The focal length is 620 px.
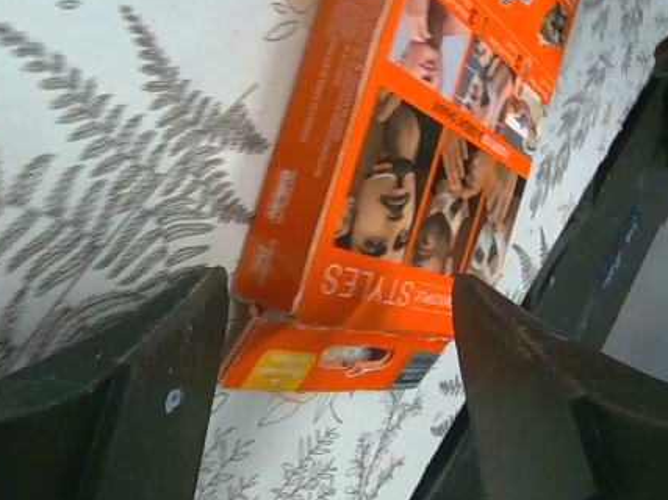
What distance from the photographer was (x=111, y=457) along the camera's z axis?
0.080 metres

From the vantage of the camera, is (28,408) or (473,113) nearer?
(28,408)

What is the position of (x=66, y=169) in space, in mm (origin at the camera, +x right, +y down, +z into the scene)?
(-52, -16, 119)

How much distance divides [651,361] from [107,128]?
0.559 m

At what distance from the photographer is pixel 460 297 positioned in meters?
0.139

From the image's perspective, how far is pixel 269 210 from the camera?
154 mm

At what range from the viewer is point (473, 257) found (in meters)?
0.197

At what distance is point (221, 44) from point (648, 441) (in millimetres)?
118

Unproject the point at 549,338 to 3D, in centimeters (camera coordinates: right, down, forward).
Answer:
(3.5, 1.4, 10.0)

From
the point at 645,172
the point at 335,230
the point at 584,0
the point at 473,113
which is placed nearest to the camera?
the point at 335,230

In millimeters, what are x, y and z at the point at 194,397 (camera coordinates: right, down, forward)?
(-27, 29, 122)

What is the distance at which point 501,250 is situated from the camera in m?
0.211

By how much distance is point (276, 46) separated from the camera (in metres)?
0.150

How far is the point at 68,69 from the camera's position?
0.114 metres

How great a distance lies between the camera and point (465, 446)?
301 millimetres

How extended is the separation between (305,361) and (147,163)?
0.065 metres

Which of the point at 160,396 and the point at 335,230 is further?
the point at 335,230

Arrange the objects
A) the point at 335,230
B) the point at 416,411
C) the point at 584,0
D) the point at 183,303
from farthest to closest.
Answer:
the point at 584,0, the point at 416,411, the point at 335,230, the point at 183,303

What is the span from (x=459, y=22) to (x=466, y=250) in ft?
0.228

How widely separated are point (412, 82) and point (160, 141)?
0.064m

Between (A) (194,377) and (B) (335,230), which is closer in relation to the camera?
(A) (194,377)

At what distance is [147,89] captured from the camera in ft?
0.418

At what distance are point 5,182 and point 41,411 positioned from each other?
6.2 centimetres
